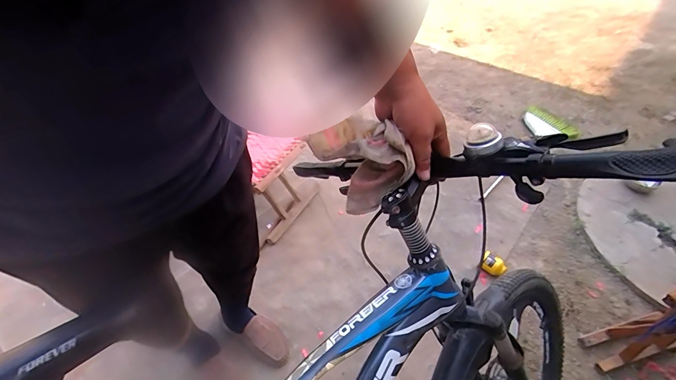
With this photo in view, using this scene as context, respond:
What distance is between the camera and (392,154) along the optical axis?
45.2 centimetres

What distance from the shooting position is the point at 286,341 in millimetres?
1024

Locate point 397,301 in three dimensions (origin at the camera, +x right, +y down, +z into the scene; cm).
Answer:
(8.4, 15.7, 50.2)

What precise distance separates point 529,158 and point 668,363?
110.8 cm

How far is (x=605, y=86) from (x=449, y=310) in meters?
2.086

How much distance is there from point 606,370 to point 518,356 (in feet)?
2.049

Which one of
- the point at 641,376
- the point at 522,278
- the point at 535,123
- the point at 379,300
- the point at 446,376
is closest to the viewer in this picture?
the point at 379,300

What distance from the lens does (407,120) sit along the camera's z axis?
0.451m

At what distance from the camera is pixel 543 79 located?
2159 millimetres

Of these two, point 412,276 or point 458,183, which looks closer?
point 412,276

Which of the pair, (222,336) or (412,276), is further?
(222,336)

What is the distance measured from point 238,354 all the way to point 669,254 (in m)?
1.440

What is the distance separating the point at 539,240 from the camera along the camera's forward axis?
50.59 inches

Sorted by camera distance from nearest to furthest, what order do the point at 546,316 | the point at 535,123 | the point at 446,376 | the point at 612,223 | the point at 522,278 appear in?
the point at 446,376 → the point at 522,278 → the point at 546,316 → the point at 612,223 → the point at 535,123

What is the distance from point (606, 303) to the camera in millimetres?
1130

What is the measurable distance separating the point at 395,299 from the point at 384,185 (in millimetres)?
165

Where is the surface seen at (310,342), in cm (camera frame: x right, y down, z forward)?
(-7.7, 44.0, 103.0)

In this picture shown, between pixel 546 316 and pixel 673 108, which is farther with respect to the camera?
pixel 673 108

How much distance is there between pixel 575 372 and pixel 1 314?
168.8 cm

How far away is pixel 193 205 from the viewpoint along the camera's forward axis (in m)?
0.544

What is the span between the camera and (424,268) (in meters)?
0.506

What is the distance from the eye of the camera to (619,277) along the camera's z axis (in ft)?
3.822

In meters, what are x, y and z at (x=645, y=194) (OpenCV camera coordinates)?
(1.203, 0.017, 1.384)
